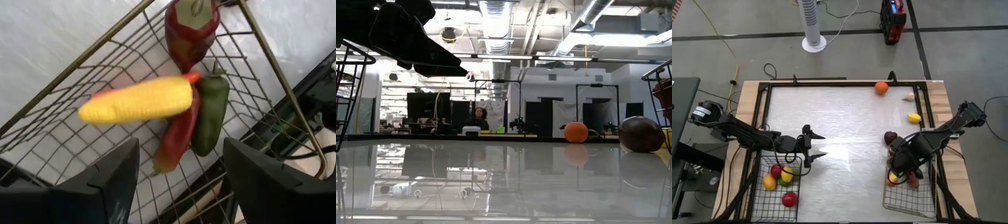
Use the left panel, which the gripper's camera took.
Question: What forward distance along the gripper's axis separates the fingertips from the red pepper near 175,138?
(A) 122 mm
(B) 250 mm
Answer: A

